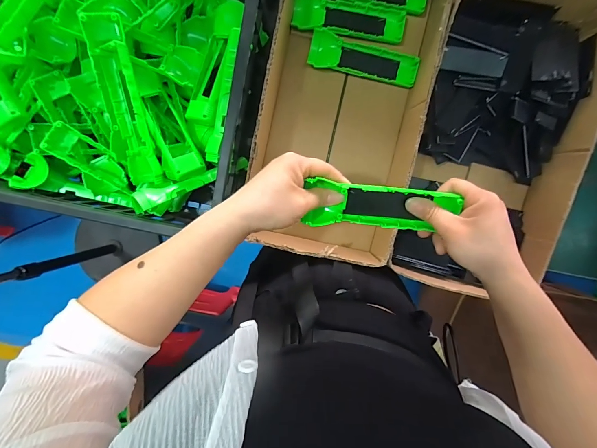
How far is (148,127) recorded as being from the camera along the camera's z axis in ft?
1.249

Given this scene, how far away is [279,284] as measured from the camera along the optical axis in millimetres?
400

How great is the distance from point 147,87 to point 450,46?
42.6 cm

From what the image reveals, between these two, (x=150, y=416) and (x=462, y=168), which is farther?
(x=462, y=168)

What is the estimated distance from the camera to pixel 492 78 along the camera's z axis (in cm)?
42.3

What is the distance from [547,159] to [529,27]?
18.5 centimetres

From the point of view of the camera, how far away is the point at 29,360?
0.736ft

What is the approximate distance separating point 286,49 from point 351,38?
3.83 inches

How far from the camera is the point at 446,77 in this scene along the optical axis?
44.4cm

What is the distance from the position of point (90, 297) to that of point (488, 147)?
54.3 centimetres

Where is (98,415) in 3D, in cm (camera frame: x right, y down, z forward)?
(-14.2, 13.6, 21.2)

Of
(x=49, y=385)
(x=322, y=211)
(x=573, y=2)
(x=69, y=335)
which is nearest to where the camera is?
(x=49, y=385)

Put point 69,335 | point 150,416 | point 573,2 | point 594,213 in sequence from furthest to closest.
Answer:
point 594,213, point 573,2, point 69,335, point 150,416

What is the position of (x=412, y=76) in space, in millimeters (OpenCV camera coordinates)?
(169, -219, 444)

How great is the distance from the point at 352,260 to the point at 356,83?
0.272 meters

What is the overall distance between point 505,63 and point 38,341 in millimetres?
616

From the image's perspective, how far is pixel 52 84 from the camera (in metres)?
0.398

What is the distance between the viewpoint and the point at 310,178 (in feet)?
0.957

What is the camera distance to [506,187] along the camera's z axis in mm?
480

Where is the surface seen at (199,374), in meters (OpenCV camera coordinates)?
(-0.066, 0.100, 0.199)

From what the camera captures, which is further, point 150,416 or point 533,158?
point 533,158

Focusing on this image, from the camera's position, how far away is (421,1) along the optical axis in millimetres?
423

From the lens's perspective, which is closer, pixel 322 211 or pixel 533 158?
pixel 322 211
